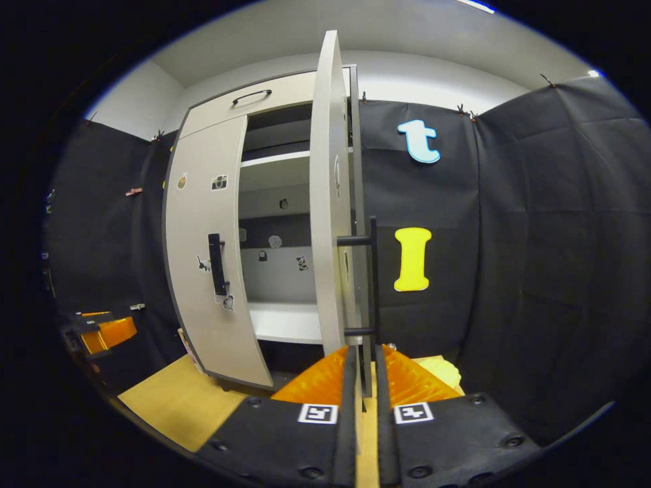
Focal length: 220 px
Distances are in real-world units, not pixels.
- Quick check: how far is the spot at pixel 422,372 from the spot at pixel 538,190?
- They're about 0.966 m apart.
- How far is the spot at pixel 325,293 from the spot at pixel 481,134?
- roughly 1.298 m
- How far does the spot at pixel 482,196 sit from the spot at pixel 294,292?
- 0.998 m or so.
